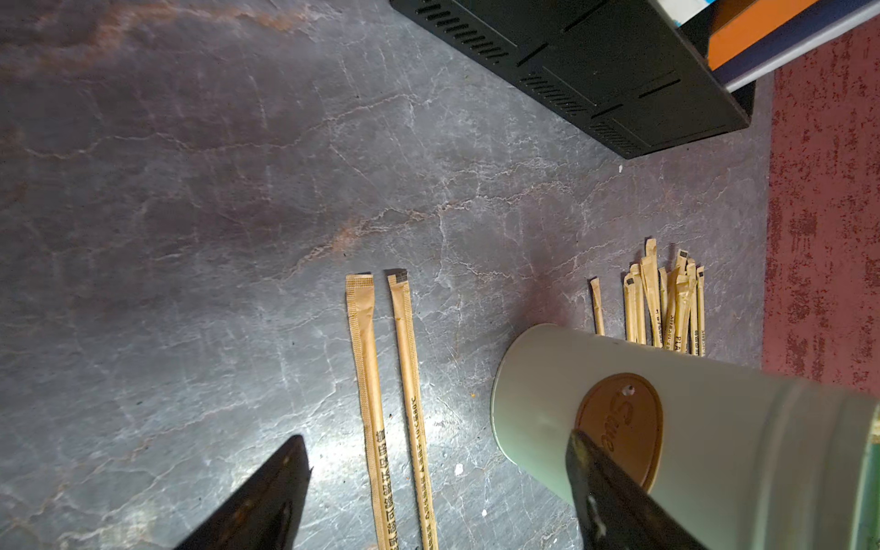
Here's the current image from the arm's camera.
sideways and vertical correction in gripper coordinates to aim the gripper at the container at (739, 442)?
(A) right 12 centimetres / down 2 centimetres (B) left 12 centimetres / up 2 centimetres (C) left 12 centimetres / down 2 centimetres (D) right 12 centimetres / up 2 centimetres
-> (A) right 12 centimetres / down 2 centimetres
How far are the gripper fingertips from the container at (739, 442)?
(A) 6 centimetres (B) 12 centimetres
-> (B) 12 centimetres
